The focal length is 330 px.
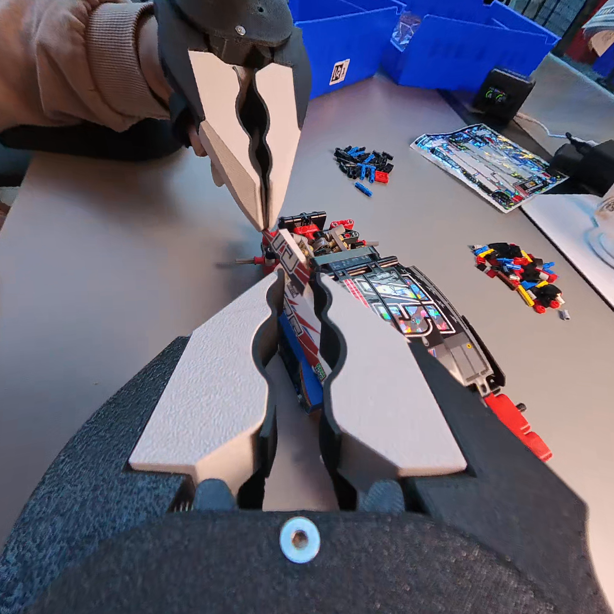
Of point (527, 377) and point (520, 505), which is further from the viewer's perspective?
point (527, 377)

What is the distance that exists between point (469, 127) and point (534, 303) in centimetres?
35.7

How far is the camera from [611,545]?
0.208 meters

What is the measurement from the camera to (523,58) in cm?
60.6

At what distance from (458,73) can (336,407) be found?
73.3 cm

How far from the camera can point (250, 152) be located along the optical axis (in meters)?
0.187

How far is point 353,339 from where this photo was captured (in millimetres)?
95

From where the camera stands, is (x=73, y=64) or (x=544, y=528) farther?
(x=73, y=64)

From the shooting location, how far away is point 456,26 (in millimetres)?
529

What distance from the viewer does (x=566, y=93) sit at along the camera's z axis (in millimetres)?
3179

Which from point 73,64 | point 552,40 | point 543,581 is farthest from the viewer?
point 552,40

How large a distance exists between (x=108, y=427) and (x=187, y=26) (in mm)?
216

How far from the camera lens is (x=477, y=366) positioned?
0.633 feet

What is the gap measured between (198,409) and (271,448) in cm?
13.7

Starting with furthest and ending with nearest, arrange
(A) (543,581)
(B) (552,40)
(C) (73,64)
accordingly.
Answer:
1. (B) (552,40)
2. (C) (73,64)
3. (A) (543,581)

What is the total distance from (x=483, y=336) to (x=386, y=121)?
37.1cm

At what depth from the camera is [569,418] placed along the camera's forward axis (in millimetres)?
257

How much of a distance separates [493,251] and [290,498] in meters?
0.311

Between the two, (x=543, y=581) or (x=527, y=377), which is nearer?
(x=543, y=581)

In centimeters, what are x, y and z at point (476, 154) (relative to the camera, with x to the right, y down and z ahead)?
(24.5, -21.8, 48.6)

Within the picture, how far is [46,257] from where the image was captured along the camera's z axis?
0.830ft

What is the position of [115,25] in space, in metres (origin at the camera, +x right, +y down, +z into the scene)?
(-0.142, -0.209, 0.246)

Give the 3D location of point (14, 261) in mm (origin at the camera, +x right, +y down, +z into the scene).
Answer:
(-218, -33, 245)
